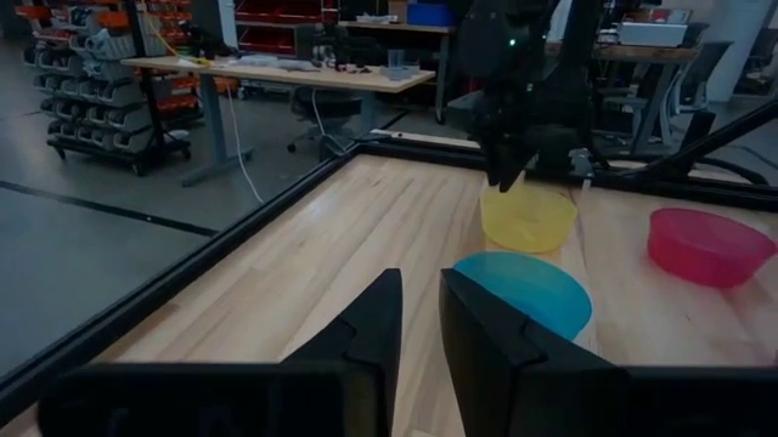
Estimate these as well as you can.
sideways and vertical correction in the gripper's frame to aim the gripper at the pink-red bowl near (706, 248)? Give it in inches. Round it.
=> right by 13 inches and down by 4 inches
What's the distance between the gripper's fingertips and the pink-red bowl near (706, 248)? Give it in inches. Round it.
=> about 18 inches
